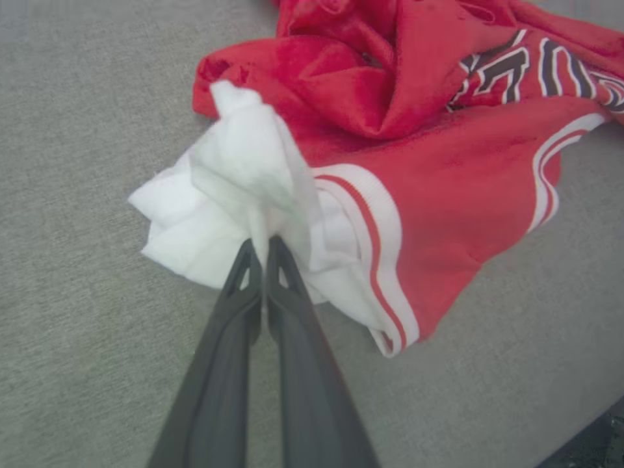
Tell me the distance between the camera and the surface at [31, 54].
Depth: 0.161 m.
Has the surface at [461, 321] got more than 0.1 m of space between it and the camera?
yes
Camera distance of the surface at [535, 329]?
That's 0.177 m.
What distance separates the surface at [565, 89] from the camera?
Around 0.170 m.
